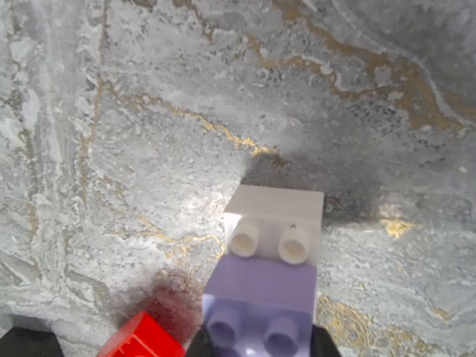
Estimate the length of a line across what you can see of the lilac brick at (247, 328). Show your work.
Physical size ≈ 2.8 cm
Opposite edges: (205, 325), (310, 333)
Size in the image = sqrt((310 - 205)^2 + (333 - 325)^2) = 105 px
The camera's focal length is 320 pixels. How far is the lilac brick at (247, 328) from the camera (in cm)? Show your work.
Distance = focal length * physical size / size in the image = 320 * 2.8 / 105 = 8.5 cm
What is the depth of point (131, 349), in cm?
13.7
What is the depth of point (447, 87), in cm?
8.9
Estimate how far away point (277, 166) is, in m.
0.109
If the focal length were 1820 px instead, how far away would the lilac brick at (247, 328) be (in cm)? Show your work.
Distance = focal length * physical size / size in the image = 1820 * 2.8 / 105 = 48.5 cm
